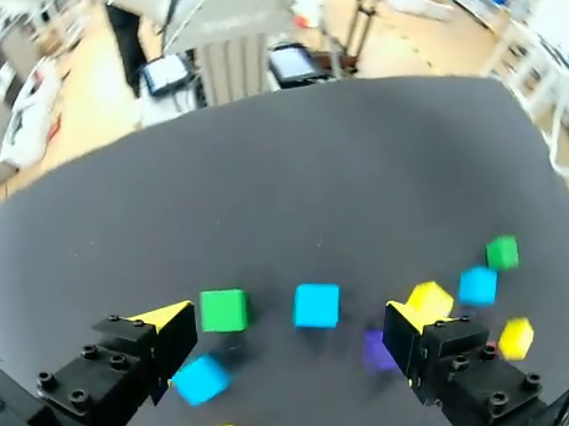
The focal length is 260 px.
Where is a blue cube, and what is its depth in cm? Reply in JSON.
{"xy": [317, 302], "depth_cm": 18.4}
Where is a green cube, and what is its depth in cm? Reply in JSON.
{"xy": [223, 308], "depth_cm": 17.4}
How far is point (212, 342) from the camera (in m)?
0.19
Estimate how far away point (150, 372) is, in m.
0.06
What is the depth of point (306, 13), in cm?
38.4
